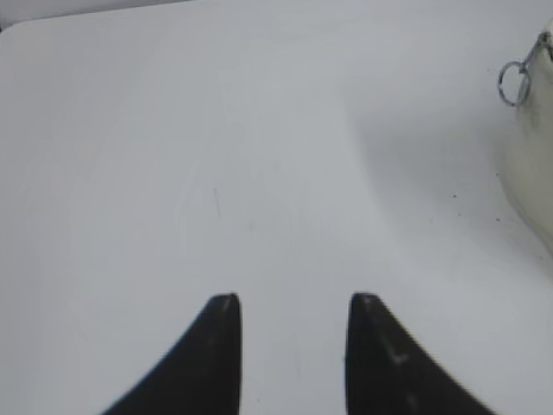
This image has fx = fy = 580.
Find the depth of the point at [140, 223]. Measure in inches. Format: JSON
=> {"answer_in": 18.4}
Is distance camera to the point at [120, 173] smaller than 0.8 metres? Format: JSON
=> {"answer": true}
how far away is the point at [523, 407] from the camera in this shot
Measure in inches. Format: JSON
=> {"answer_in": 13.6}
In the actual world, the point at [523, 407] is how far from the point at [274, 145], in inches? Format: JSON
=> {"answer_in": 11.0}
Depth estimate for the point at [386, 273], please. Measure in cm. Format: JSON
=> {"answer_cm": 41.4}
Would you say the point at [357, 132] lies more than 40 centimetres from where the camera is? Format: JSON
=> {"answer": true}
